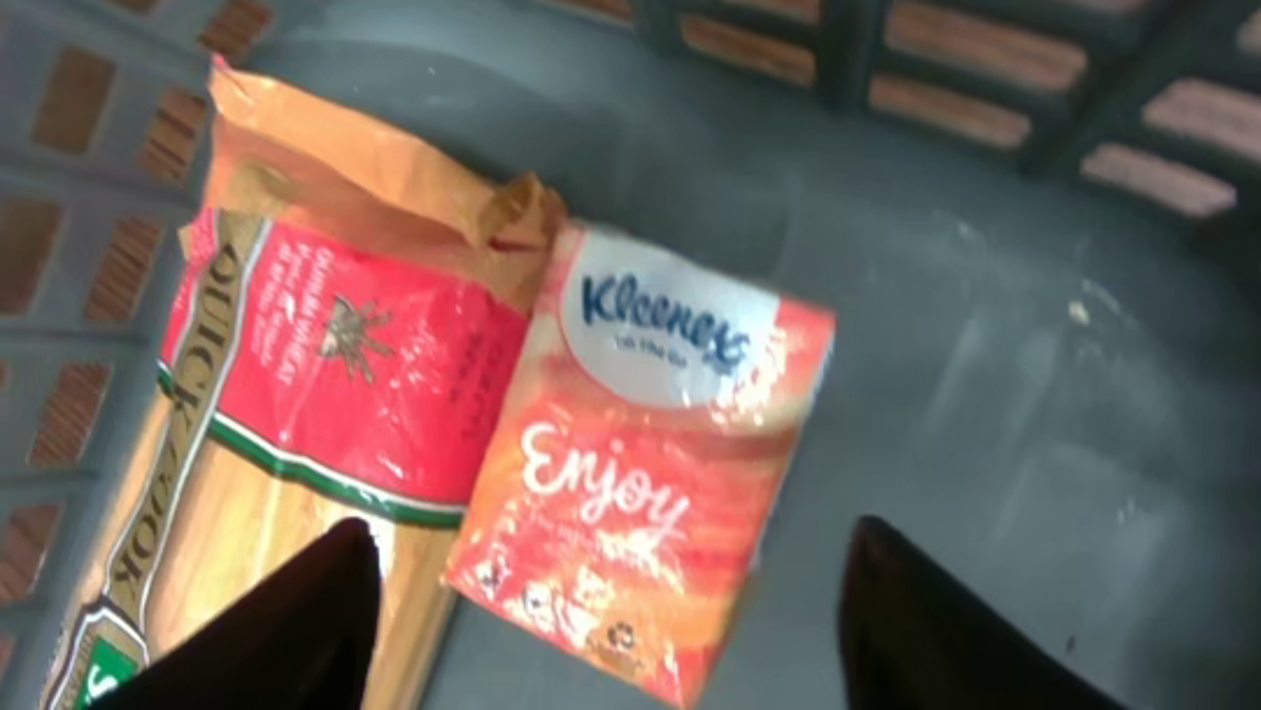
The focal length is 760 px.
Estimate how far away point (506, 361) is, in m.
0.154
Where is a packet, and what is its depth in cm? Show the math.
Location: (675, 359)
Edge pixels: (563, 647), (704, 270)
Size in the image = sqrt((704 - 563)^2 + (647 - 270)^2) = 403 px
Actual size: about 7.6 cm
Depth = focal length * actual size / size in the image = 760 * 7.6 / 403 = 14.3 cm
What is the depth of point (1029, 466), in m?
0.144
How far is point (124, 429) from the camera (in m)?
0.198
